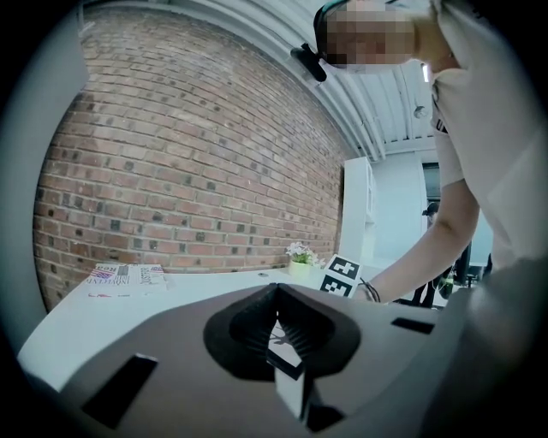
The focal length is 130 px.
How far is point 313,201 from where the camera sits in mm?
1068

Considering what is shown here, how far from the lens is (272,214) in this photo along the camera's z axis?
2.597 feet

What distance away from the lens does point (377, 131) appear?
1.337 meters

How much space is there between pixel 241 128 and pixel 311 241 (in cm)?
96.6

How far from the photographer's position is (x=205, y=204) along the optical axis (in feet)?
1.786

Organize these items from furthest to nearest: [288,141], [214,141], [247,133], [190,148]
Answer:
[288,141], [247,133], [214,141], [190,148]

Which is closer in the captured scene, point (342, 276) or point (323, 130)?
point (342, 276)

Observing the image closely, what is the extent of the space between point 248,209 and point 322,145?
1.046m

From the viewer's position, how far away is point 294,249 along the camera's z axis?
74.7cm

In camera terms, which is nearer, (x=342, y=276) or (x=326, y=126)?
(x=342, y=276)

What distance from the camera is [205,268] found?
547 millimetres

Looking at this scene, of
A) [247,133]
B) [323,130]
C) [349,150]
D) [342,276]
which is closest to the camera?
[342,276]

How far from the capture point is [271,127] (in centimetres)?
75.1

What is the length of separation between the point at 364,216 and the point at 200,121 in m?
1.513

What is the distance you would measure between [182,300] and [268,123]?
1005 millimetres

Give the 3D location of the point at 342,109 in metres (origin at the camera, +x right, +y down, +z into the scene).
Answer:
(0.887, -1.430, 1.243)

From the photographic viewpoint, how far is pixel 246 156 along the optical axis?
658 mm

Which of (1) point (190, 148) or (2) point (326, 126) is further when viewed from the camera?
(2) point (326, 126)

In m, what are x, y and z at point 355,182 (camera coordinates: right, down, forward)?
(0.908, -0.408, 1.253)

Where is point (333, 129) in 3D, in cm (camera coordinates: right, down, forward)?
(76.5, -114.8, 135.9)

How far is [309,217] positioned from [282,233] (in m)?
0.321

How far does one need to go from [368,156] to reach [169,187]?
2.950 metres

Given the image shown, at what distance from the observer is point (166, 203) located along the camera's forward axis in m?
0.438
